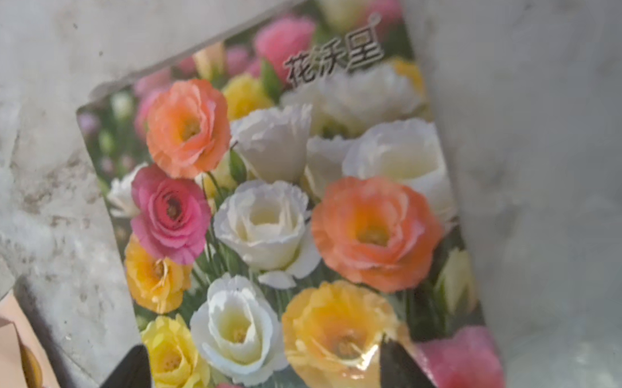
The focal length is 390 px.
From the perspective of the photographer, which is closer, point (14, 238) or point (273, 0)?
point (273, 0)

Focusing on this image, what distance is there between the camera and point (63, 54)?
0.14 meters

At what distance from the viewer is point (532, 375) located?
0.11m

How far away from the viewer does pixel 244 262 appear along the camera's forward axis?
0.382 ft

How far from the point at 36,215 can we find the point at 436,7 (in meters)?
0.17

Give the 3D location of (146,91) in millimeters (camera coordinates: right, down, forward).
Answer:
(-57, -33, 124)

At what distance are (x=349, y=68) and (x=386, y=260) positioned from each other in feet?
0.16

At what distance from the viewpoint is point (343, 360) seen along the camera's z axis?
0.11 metres

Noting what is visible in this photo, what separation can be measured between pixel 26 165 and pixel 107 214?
0.05m

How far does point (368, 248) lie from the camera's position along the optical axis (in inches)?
4.21

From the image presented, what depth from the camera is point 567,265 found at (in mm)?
101

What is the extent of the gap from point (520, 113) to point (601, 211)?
0.03 m

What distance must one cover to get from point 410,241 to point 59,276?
0.479 feet

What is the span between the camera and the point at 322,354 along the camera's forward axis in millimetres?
113

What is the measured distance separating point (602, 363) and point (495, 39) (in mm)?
75

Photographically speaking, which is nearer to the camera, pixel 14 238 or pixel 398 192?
pixel 398 192

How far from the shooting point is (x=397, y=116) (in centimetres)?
10.2

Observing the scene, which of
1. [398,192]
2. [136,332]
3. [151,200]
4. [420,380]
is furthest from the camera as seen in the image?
[136,332]

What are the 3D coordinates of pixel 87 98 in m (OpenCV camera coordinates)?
(-0.087, -0.035, 0.138)

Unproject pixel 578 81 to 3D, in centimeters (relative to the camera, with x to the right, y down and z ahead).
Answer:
(6.0, -2.4, 9.2)

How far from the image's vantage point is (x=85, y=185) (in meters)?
0.15

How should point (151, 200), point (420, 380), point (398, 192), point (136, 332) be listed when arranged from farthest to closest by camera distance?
point (136, 332), point (151, 200), point (398, 192), point (420, 380)

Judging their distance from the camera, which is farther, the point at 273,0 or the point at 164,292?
the point at 164,292
